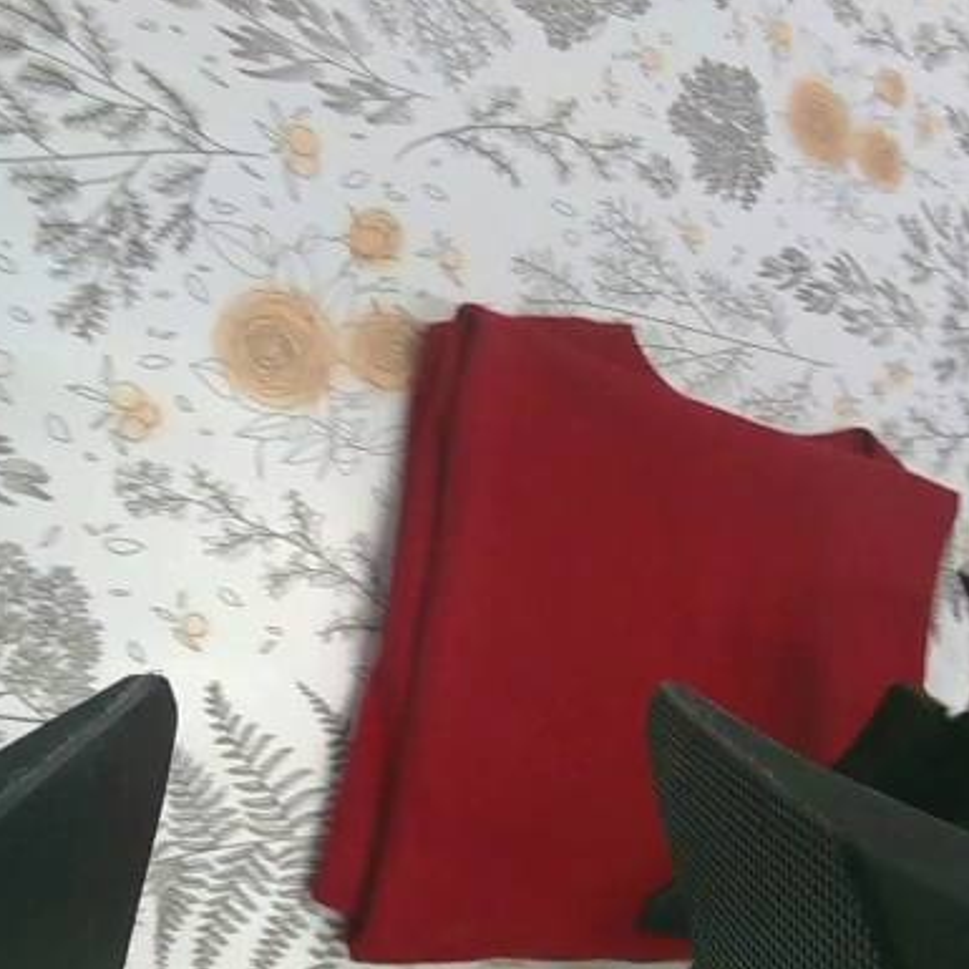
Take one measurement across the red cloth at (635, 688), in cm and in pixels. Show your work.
True size ≈ 20.3 cm
Edges: (581, 958), (694, 403)
Size in pixels = √((694 - 581)² + (958 - 403)²) = 566 px
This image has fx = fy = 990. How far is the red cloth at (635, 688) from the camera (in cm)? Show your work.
Depth = focal length × true size / size in pixels = 990 × 20.3 / 566 = 35.5 cm
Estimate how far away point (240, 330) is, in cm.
31.3
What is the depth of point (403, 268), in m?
0.341
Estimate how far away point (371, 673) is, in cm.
32.9
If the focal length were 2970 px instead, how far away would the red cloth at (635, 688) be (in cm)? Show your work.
Depth = focal length × true size / size in pixels = 2970 × 20.3 / 566 = 106.5 cm
